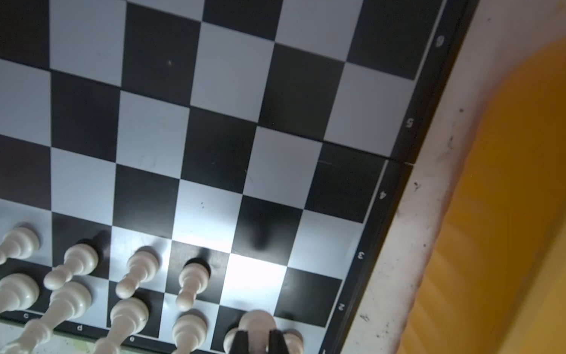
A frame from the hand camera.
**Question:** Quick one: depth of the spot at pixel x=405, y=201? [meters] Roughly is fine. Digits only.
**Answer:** 0.15

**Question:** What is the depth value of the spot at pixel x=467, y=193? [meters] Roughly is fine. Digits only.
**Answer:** 0.13

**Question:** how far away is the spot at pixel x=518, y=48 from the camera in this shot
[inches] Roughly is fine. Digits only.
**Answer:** 5

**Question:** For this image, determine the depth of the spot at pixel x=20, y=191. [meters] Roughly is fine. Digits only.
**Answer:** 0.12

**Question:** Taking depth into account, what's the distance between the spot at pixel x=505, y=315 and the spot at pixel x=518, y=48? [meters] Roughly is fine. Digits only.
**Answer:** 0.12

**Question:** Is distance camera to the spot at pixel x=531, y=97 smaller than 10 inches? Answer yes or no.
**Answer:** yes

